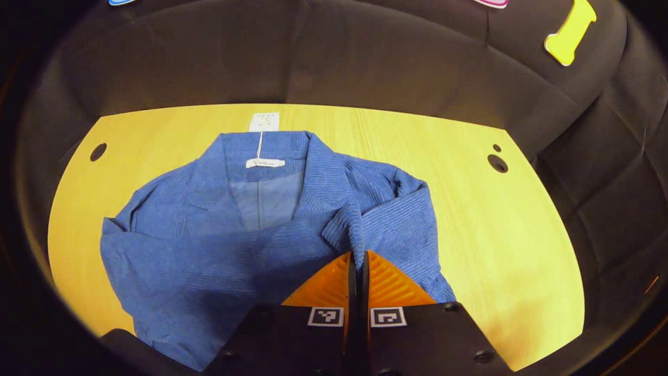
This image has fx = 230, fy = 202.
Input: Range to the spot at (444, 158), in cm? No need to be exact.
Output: approx. 37 cm
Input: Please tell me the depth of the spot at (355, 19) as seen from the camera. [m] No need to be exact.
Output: approx. 0.25 m
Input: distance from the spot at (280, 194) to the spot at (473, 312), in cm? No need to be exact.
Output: approx. 31 cm
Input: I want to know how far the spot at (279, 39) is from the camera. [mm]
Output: approx. 287 mm
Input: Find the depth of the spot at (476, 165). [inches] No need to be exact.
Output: approx. 15 in
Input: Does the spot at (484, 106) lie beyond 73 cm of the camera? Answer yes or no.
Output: no
